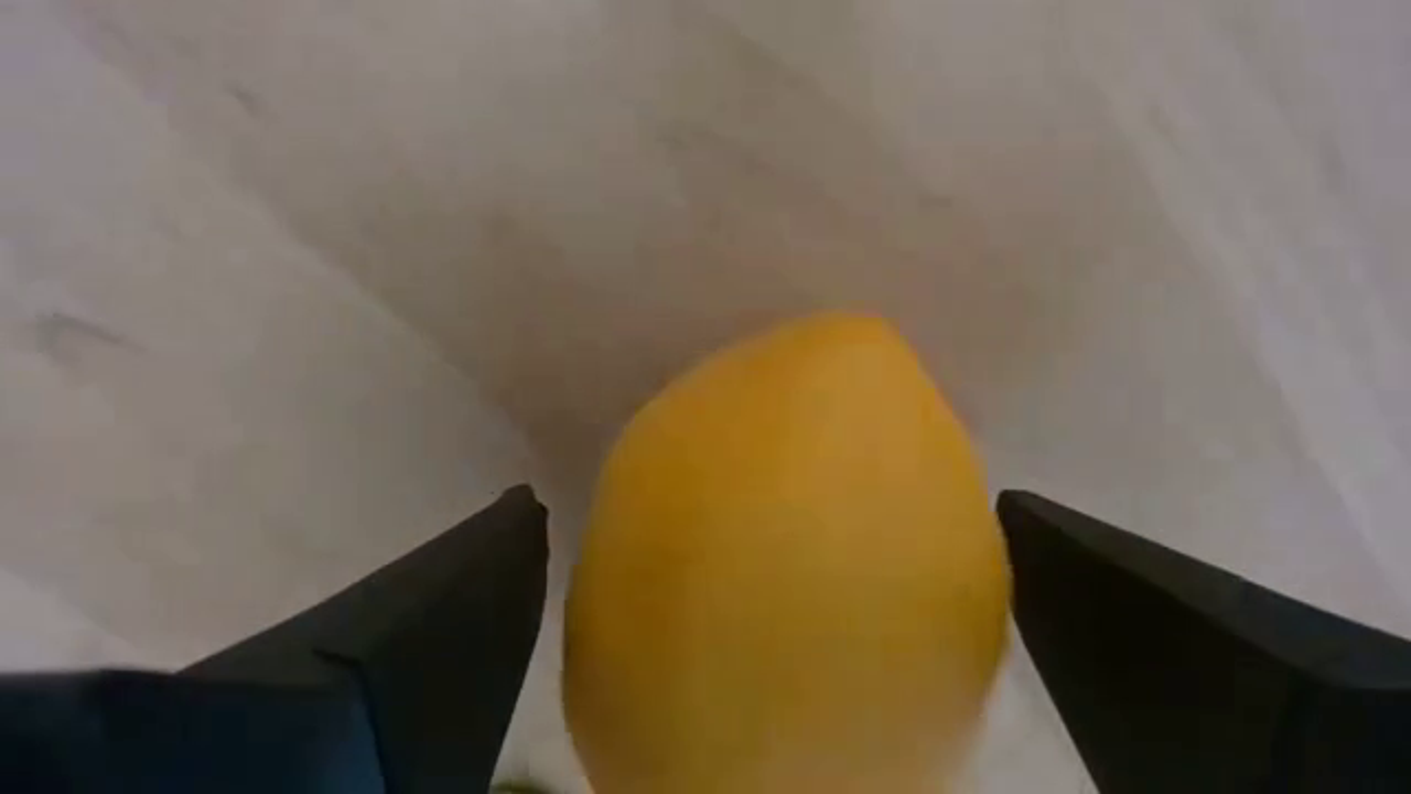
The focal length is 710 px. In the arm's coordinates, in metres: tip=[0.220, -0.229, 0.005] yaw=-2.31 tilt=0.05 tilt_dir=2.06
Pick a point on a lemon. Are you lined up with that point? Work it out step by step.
Lemon: at (785, 550)
Where the gripper would land: (779, 520)
Gap right in the picture ~ -0.003 m
Gap up in the picture ~ 0.016 m (measured parallel to the ground, though from here the point appears below the landing spot)
Picture right, in the arm's axes = (cos(yaw), sin(yaw)) = (cos(-2.31), sin(-2.31)) = (-0.674, -0.739)
Picture up, in the arm's axes = (-sin(yaw), cos(yaw)) = (0.739, -0.674)
Move = gap right * picture right + gap up * picture up = -0.003 * (-0.674, -0.739) + 0.016 * (0.739, -0.674) = (0.014, -0.009) m
New position = tip + move = (0.220, -0.229) + (0.014, -0.009) = (0.234, -0.238) m
Length of the move = sqrt(0.014**2 + (-0.009)**2) = 0.017 m
Lined up (within 0.02 m)? 0.017 < 0.02, so yes
